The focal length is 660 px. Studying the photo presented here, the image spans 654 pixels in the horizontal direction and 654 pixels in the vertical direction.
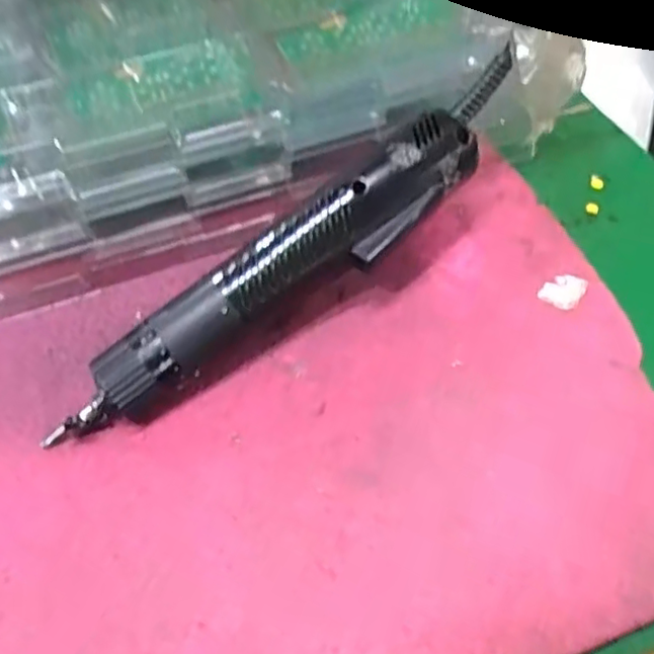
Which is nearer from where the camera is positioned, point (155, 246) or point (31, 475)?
point (31, 475)

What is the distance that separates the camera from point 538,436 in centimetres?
27.2

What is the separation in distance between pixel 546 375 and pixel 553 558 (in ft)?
0.260

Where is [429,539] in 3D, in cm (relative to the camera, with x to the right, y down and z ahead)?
(3.9, 8.0, 25.0)

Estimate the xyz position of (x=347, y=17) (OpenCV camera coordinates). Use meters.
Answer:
(0.011, -0.169, 0.364)

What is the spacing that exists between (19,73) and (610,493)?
334 millimetres

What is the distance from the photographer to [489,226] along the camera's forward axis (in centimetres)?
34.0

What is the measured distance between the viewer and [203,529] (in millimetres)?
254

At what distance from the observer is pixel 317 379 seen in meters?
0.293

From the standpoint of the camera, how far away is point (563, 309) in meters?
0.308

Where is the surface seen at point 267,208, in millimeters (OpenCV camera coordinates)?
(-30, -59, 332)

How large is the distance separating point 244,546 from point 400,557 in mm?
59

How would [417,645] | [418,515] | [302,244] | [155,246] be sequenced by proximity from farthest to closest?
[155,246] → [302,244] → [418,515] → [417,645]

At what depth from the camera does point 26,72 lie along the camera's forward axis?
335mm

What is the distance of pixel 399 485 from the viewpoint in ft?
0.864

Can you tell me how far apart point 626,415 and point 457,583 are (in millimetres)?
100

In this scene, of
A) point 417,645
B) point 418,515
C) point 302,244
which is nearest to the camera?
point 417,645

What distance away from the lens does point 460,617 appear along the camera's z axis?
234 mm

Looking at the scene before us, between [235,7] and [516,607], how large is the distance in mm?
343

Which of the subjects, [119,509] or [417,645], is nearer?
[417,645]

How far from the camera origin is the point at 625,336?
29.7 centimetres

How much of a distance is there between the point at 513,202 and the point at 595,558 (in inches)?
7.21
